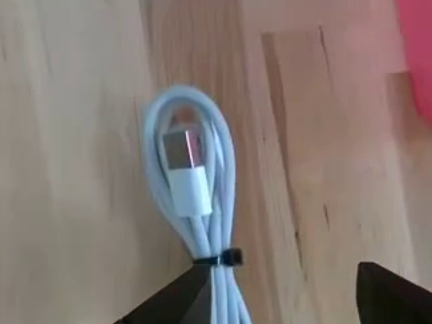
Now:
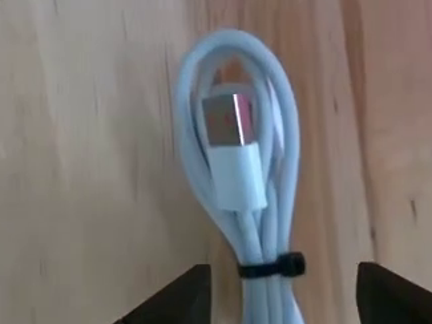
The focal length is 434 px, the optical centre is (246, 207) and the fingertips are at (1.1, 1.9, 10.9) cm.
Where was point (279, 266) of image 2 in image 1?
[223, 259]
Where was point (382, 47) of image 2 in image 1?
[296, 94]
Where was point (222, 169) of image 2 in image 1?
[178, 186]
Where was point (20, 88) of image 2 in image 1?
[19, 130]
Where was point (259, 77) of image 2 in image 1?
[205, 119]
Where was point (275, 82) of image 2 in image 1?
[216, 122]
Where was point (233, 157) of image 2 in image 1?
[186, 177]
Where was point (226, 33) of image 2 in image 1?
[180, 88]
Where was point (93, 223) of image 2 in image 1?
[77, 233]
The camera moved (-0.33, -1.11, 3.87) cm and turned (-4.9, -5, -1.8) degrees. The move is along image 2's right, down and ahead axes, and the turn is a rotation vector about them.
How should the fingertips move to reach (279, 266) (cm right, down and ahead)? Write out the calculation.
Same point in image 1: (223, 259)
Lens distortion: small
Without the rotation = (223, 259) rotated by (4.9, 5, 1.8) degrees = (260, 221)
Shift in y = 221 - 266 = -45 px
Pixels from centre = 221 - 207 = 14 px
Depth = (focal length * move down - pixels from centre * move ahead) / shift = (434 * (-1.11) - 14 * 3.87) / (-45) = (-481.74 - 54.18) / (-45) = -535.92 / (-45) = 11.9 cm
Right of the camera = (x - centre x) * depth / focal length = (279 - 246) * 11.9 / 434 = 0.9 cm
Down from the camera = (y - centre y) * depth / focal length = (266 - 207) * 11.9 / 434 = 1.6 cm
Offset = (right, down, depth) - fingertips = (0.9, 1.6, 11.9) - (1.1, 1.9, 10.9) = (-0.2, -0.3, 1.0) cm
Between the fingers? maybe
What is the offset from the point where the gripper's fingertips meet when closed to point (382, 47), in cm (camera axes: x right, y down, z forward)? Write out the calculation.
Same point in image 1: (296, 94)
Lens distortion: small
Without the rotation = (296, 94) rotated by (4.9, 5, 1.8) degrees = (341, 54)
Shift in x = 341 - 382 = -41 px
Pixels from centre = 341 - 246 = 95 px
Depth = (focal length * move right - pixels from centre * move ahead) / shift = (434 * (-0.33) - 95 * 3.87) / (-41) = (-143.22 - 367.65) / (-41) = -510.87 / (-41) = 12.5 cm
Right of the camera = (x - centre x) * depth / focal length = (382 - 246) * 12.5 / 434 = 3.9 cm
Down from the camera = (y - centre y) * depth / focal length = (47 - 207) * 12.5 / 434 = -4.6 cm
Offset = (right, down, depth) - fingertips = (3.9, -4.6, 12.5) - (1.1, 1.9, 10.9) = (2.8, -6.5, 1.6) cm
Between the fingers? no
